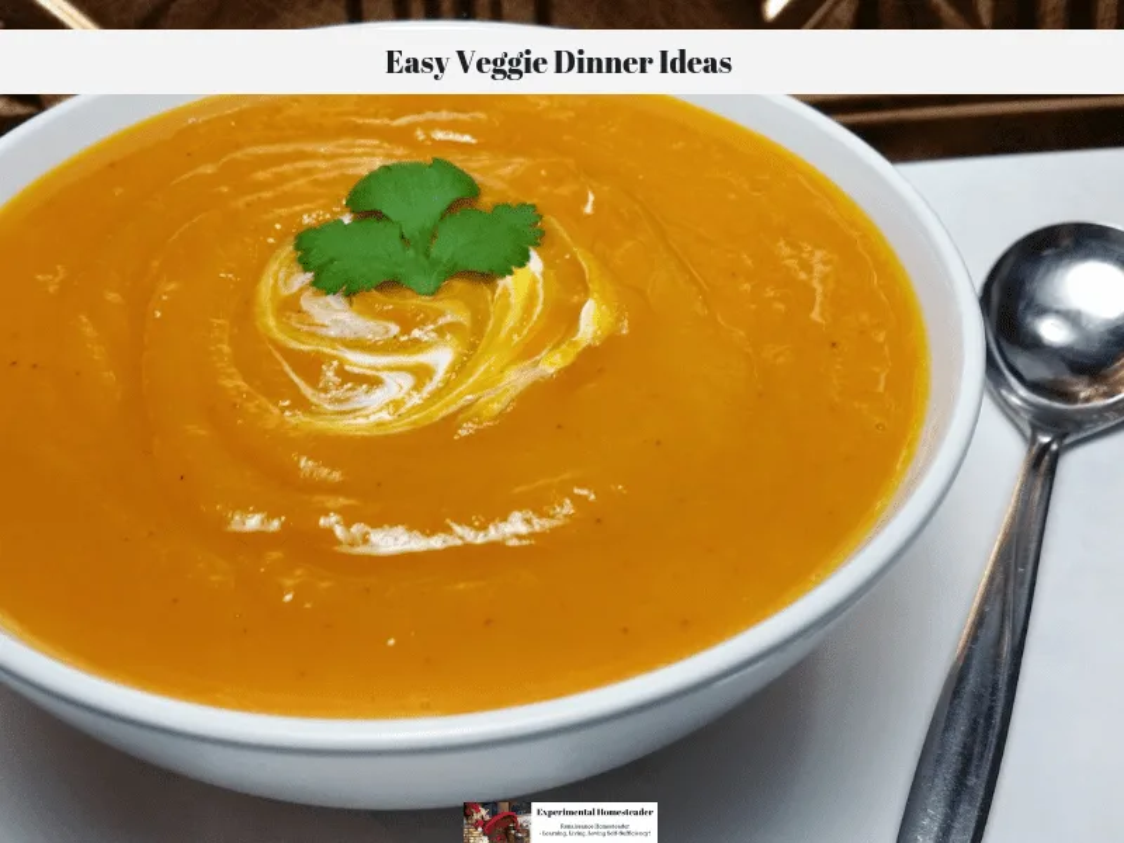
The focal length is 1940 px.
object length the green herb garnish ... 3.8 centimetres.
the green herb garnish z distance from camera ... 30.1 centimetres.
